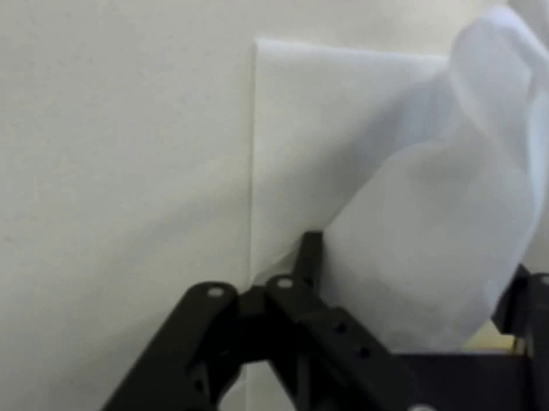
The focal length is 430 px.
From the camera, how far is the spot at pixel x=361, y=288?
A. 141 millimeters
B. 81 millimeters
A
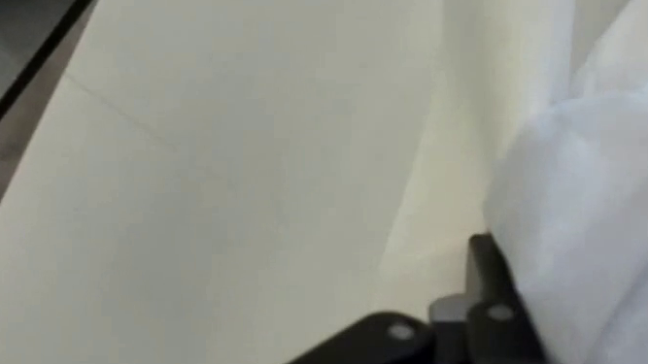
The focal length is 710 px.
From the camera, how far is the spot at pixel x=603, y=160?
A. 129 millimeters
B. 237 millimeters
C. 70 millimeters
A
